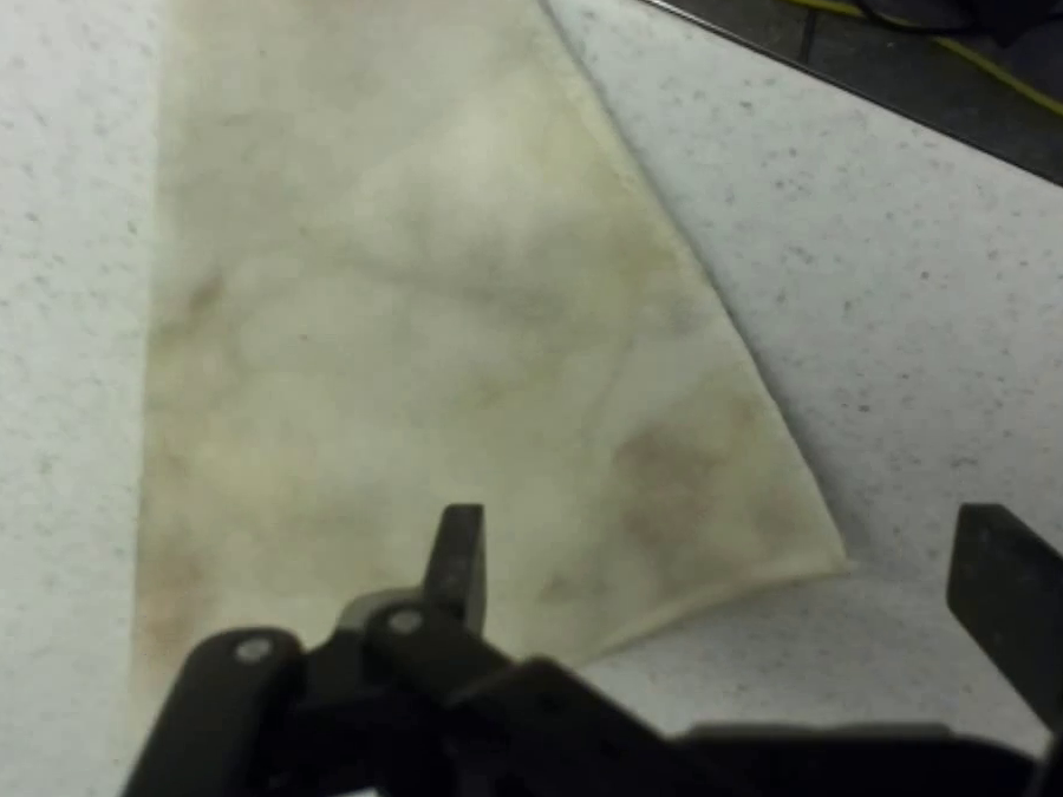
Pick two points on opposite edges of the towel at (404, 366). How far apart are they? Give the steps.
True size ≈ 16.7 cm
Opposite edges: (147, 366), (756, 366)
Apparent size = 756 − 147 = 609 px
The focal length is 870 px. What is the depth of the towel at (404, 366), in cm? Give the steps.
Distance from the camera = focal length × true size ÷ apparent size = 870 × 16.7 ÷ 609 = 23.9 cm
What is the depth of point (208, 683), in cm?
10.2
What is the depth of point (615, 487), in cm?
24.4
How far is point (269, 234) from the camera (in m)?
0.224
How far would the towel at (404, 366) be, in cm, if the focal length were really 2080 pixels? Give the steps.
Distance from the camera = focal length × true size ÷ apparent size = 2080 × 16.7 ÷ 609 = 57.0 cm
